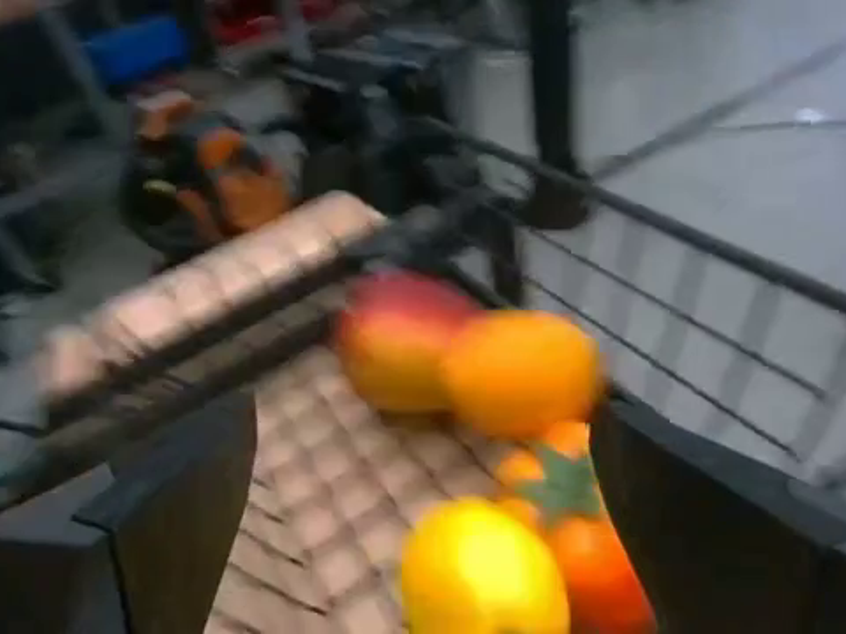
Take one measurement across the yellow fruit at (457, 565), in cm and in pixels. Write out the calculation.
Actual size ~ 4.7 cm
Opposite edges: (400, 565), (557, 565)
Size in the image = 557 - 400 = 157 px
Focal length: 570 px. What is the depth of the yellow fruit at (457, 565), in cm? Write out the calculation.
Depth = focal length * actual size / size in the image = 570 * 4.7 / 157 = 17.1 cm
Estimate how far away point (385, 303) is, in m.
0.301
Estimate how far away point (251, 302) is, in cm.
42.1
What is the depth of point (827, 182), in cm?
167.4
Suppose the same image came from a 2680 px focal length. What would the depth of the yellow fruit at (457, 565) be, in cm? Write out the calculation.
Depth = focal length * actual size / size in the image = 2680 * 4.7 / 157 = 80.2 cm
